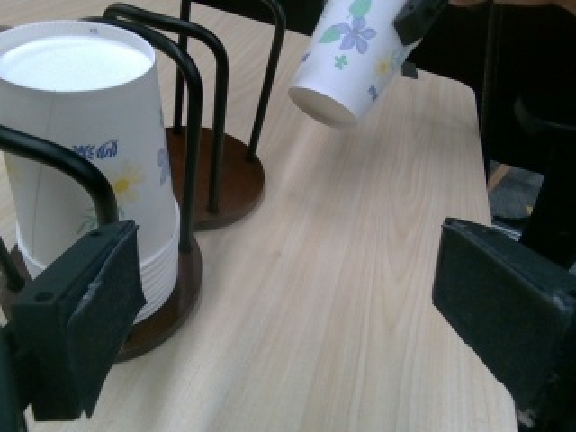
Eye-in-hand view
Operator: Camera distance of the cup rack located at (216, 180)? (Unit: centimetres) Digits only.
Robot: 23.5
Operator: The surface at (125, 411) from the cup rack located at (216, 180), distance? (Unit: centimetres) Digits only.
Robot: 13.2
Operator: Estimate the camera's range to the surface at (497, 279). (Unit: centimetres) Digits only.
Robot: 7.7
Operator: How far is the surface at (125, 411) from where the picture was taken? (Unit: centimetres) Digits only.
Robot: 17.1
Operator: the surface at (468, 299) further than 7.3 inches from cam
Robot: No
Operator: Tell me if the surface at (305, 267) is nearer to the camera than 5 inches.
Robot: No
